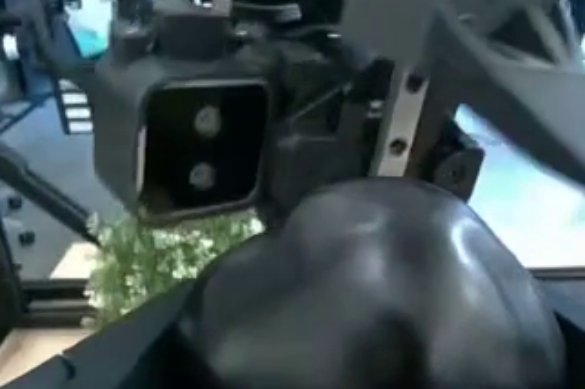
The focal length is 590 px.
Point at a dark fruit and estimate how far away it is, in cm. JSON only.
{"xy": [366, 339], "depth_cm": 7.1}
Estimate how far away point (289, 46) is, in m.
0.186
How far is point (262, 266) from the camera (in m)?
0.081
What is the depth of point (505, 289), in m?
0.078
